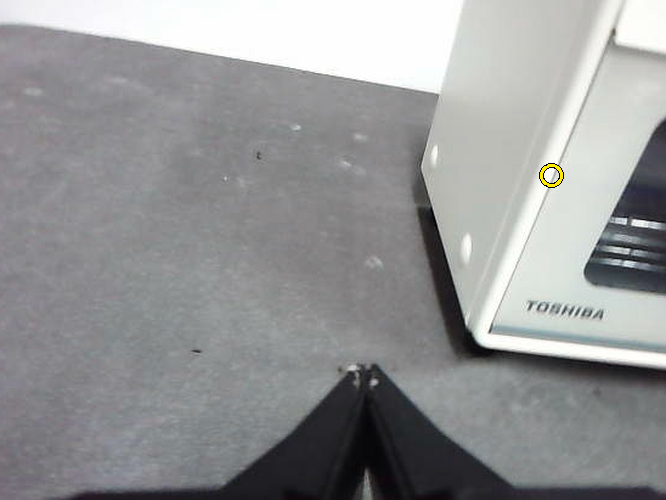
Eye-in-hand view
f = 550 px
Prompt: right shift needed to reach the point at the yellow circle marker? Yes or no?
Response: Yes

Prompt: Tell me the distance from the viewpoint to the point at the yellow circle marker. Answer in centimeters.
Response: 22.5 centimetres

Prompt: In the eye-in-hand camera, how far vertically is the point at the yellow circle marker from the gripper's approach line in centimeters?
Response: 2.9 centimetres up

